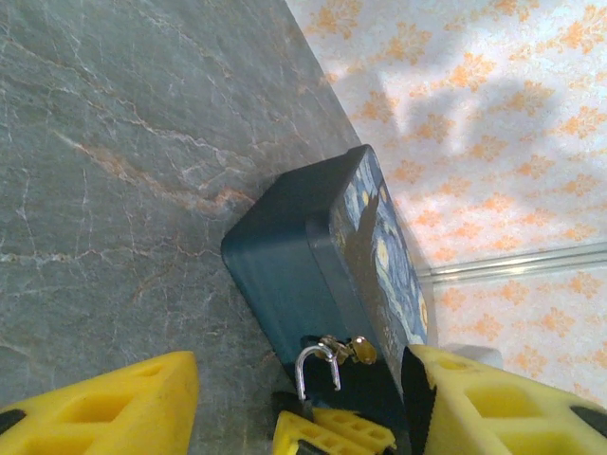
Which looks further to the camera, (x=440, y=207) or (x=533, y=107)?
(x=440, y=207)

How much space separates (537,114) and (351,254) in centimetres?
47.4

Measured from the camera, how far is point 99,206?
159 millimetres

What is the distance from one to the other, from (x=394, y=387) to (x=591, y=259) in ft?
2.42

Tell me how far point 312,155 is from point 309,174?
112 mm

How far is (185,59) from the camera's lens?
0.752 ft

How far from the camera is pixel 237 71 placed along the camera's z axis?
280mm

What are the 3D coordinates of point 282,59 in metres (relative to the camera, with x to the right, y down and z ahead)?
(-0.016, -0.162, 0.356)

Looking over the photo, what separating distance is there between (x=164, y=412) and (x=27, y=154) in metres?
0.12

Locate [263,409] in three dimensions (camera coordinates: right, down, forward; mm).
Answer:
(-22, 111, 227)

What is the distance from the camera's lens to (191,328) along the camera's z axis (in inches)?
7.49

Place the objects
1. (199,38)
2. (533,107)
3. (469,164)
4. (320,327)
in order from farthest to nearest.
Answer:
(469,164), (533,107), (199,38), (320,327)

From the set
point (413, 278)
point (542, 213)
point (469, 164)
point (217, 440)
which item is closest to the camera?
point (217, 440)

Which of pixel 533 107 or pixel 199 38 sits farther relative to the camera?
pixel 533 107

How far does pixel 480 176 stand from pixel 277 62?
43.5 centimetres

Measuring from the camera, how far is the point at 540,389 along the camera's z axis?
6.9cm

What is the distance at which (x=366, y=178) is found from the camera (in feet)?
0.83

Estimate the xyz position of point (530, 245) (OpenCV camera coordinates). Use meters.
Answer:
(0.481, 0.035, 0.768)

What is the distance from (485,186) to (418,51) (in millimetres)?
290

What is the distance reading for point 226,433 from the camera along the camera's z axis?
19.7 cm

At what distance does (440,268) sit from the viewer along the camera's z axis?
86.2 centimetres

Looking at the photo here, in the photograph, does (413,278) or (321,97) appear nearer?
(413,278)

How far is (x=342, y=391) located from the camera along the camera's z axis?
235mm
